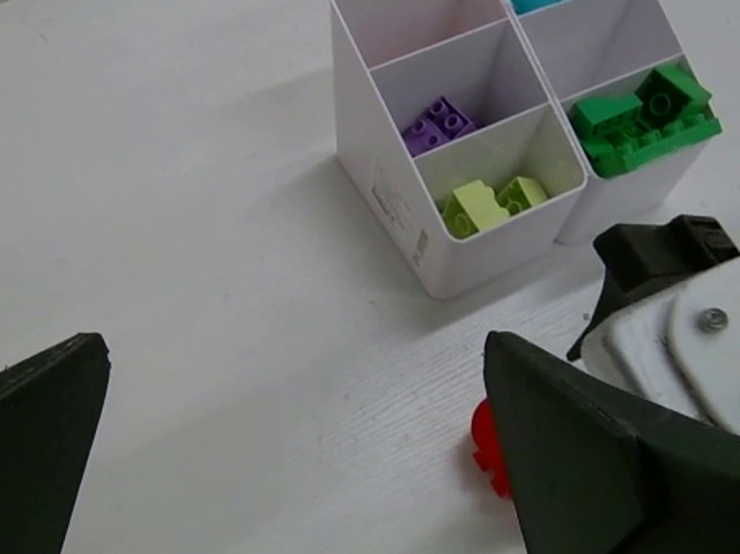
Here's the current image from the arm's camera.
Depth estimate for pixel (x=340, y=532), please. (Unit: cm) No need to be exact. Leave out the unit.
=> 33
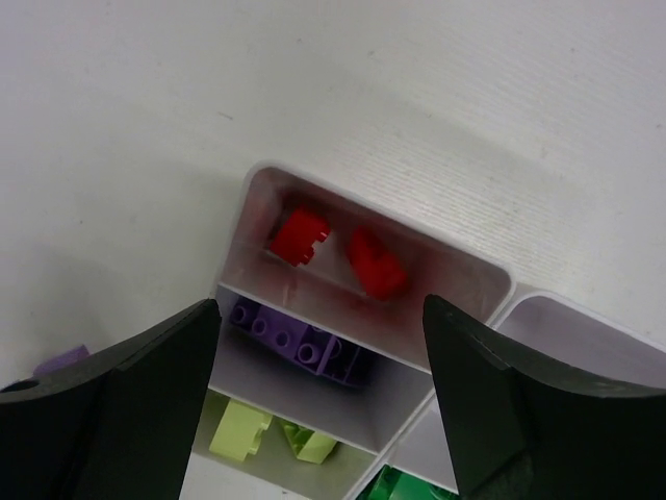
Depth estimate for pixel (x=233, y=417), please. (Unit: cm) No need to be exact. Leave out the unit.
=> 20
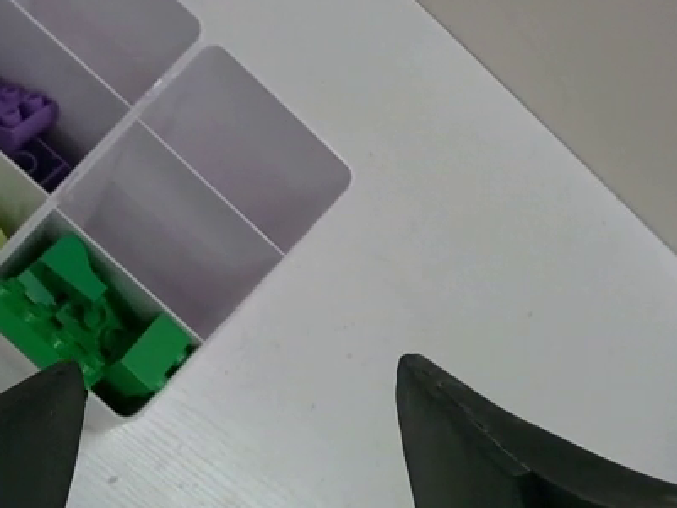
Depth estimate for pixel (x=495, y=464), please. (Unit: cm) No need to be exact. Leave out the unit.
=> 9
